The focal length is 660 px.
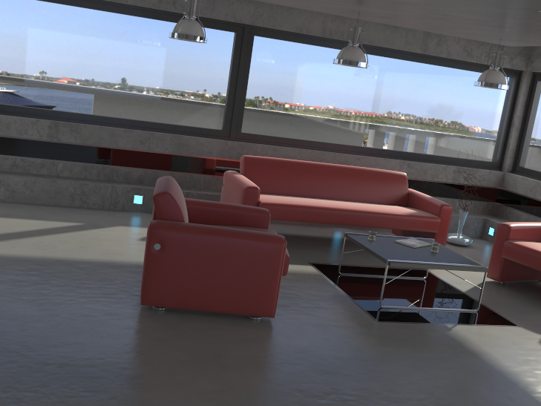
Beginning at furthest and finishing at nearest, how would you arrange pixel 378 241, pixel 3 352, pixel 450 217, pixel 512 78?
pixel 512 78
pixel 450 217
pixel 378 241
pixel 3 352

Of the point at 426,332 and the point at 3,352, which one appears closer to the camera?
the point at 3,352

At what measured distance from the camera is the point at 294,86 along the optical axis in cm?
884

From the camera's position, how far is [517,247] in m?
6.85

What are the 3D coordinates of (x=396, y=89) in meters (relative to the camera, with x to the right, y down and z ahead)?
(1.77, -1.59, 9.29)

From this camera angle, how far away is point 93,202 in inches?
312

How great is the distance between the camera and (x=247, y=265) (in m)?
4.89

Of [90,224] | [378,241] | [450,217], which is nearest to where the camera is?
[378,241]

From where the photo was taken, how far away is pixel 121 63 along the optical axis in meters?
8.12

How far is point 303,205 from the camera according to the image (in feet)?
23.8

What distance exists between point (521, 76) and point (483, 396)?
21.9ft

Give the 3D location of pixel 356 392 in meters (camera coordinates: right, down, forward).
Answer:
(0.53, 1.17, 4.07)

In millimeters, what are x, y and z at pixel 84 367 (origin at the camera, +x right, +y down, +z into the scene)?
(-1095, 968, 3849)

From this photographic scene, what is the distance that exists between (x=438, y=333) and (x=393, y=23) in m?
3.86

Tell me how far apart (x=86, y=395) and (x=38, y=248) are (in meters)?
2.80

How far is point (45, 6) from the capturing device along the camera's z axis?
773 cm

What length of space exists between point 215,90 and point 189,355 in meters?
4.97

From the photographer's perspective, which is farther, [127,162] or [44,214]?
[127,162]

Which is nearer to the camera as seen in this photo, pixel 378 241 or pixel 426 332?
pixel 426 332

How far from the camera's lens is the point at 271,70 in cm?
870

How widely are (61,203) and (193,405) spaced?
482 centimetres

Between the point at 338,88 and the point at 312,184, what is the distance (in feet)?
5.50

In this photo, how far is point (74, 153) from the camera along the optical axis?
8038 millimetres
